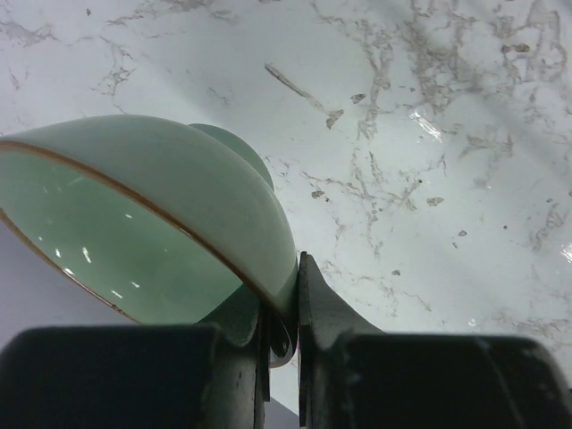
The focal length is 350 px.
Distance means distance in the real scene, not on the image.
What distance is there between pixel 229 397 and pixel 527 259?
0.899 feet

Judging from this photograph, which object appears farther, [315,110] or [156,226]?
[315,110]

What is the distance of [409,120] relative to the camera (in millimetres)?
222

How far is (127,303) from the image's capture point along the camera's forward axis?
0.167 m

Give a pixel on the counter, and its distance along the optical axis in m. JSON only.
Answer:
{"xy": [429, 134], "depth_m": 0.223}

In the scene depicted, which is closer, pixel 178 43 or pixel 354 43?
pixel 354 43

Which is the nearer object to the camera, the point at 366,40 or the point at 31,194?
the point at 31,194

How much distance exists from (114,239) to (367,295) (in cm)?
22.3

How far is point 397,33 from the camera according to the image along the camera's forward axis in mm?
199

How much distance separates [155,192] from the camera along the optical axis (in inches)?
3.36

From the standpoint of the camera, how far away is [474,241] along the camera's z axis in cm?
25.4

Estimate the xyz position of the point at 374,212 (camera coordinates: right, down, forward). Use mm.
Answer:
(64, -3, 266)

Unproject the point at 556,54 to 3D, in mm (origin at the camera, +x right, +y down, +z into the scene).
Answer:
(139, -85, 182)

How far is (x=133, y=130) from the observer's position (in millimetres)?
98

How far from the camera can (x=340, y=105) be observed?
0.231 m

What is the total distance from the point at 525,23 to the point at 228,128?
0.632 ft

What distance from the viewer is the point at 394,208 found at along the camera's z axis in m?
0.260

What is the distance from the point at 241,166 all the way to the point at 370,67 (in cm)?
14.1
